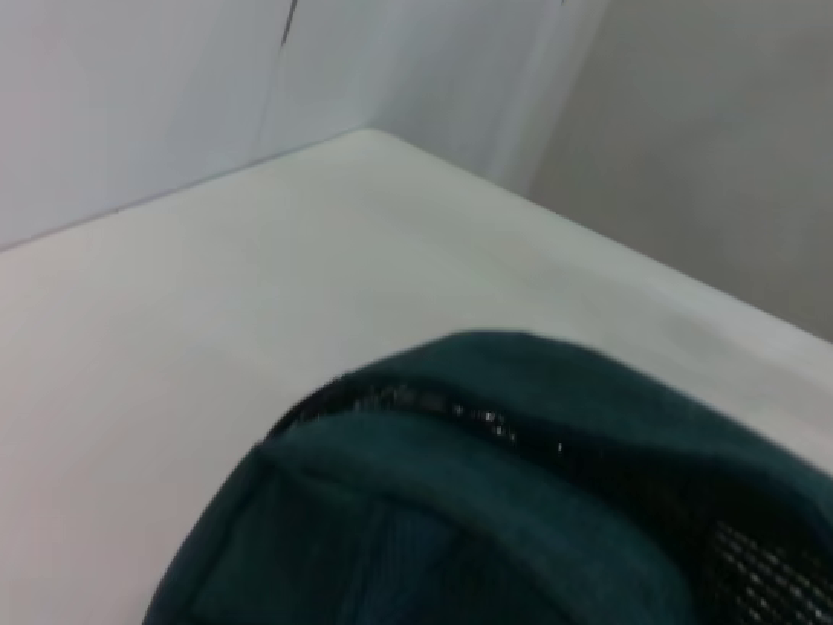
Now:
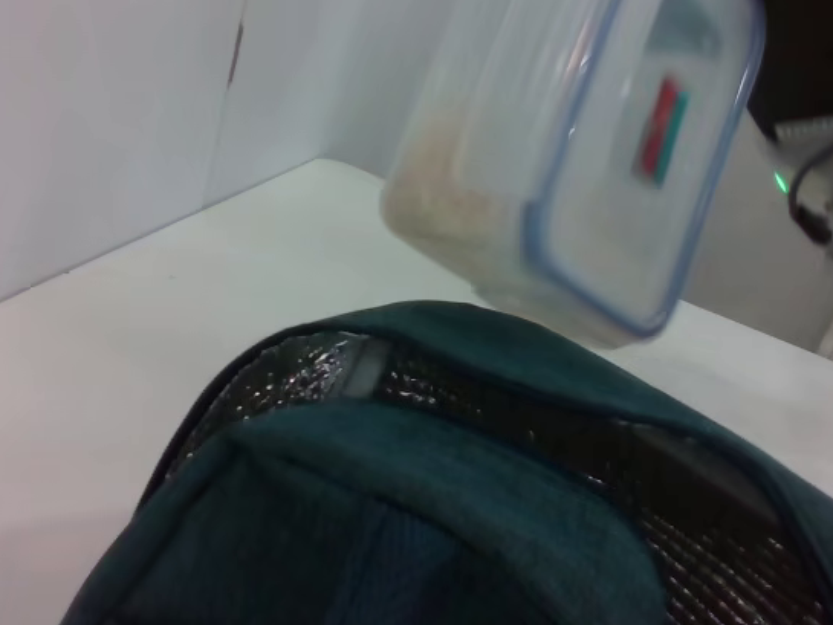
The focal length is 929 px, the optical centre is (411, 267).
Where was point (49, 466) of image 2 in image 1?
[88, 390]
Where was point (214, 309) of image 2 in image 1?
[254, 261]
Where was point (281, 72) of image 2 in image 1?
[334, 38]
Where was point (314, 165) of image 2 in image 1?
[360, 135]
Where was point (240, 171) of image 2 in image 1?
[288, 133]
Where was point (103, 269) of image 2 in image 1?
[150, 215]
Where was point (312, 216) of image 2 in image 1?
[355, 182]
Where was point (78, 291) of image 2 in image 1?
[126, 233]
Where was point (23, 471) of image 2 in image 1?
[64, 391]
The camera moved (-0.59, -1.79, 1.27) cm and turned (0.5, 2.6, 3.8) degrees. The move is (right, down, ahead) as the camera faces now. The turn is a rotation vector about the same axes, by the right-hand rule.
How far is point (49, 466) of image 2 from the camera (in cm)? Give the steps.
Same point in image 1: (88, 390)
Lens distortion: small
Without the rotation = (88, 390) rotated by (-0.5, -2.6, -3.8) degrees = (49, 423)
Disparity in y = 423 - 466 = -43 px
Pixels from centre = 423 - 267 = 156 px
Depth = (focal length * move down - pixels from centre * move ahead) / disparity = (929 * (-1.79) - 156 * 1.27) / (-43) = (-1662.91 - 198.12) / (-43) = -1861.03 / (-43) = 43.3 cm
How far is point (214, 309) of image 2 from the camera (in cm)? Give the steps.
Same point in image 1: (254, 261)
Lens distortion: small
Without the rotation = (254, 261) rotated by (-0.5, -2.6, -3.8) degrees = (211, 281)
Disparity in y = 281 - 309 = -28 px
Pixels from centre = 281 - 267 = 14 px
Depth = (focal length * move down - pixels from centre * move ahead) / disparity = (929 * (-1.79) - 14 * 1.27) / (-28) = (-1662.91 - 17.78) / (-28) = -1680.69 / (-28) = 60.0 cm
